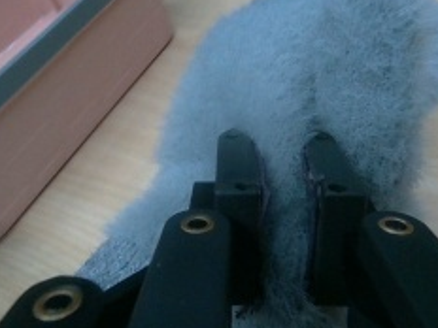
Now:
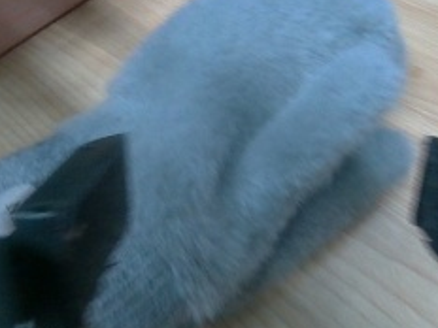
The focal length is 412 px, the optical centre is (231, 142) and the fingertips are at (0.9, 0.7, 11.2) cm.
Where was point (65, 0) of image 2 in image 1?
[66, 150]
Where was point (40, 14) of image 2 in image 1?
[47, 169]
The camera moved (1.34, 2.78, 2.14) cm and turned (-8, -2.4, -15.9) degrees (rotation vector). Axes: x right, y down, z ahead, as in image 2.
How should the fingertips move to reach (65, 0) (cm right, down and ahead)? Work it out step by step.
Same point in image 1: (66, 150)
Lens distortion: small
Corrected for the turn = (66, 150) rotated by (8, 2.4, 15.9) degrees = (95, 50)
Parallax in y = 50 − 0 = 50 px
Pixels from centre = 50 − 142 = -92 px
Depth = (focal length × move down − pixels from centre × move ahead) / parallax = (412 × 2.78 − (-92) × 2.14) / 50 = (1145.36 − (-196.88)) / 50 = 1342.24 / 50 = 26.8 cm
Right of the camera ≈ -10.9 cm
Down from the camera ≈ -9.3 cm
Offset = (right, down, depth) − fingertips = (-10.9, -9.3, 26.8) − (0.9, 0.7, 11.2) = (-11.8, -10.0, 15.6) cm
Would the fingertips close on that exact spot? no
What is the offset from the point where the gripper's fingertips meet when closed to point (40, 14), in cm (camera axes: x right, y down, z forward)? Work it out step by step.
Same point in image 1: (47, 169)
Lens distortion: small
Corrected for the turn = (47, 169) rotated by (8, 2.4, 15.9) degrees = (73, 63)
Parallax in y = 63 − 14 = 49 px
Pixels from centre = 63 − 142 = -79 px
Depth = (focal length × move down − pixels from centre × move ahead) / parallax = (412 × 2.78 − (-79) × 2.14) / 49 = (1145.36 − (-169.06)) / 49 = 1314.42 / 49 = 26.8 cm
Right of the camera ≈ -12.6 cm
Down from the camera ≈ -8.5 cm
Offset = (right, down, depth) − fingertips = (-12.6, -8.5, 26.8) − (0.9, 0.7, 11.2) = (-13.5, -9.2, 15.6) cm
Would the fingertips close on that exact spot? no
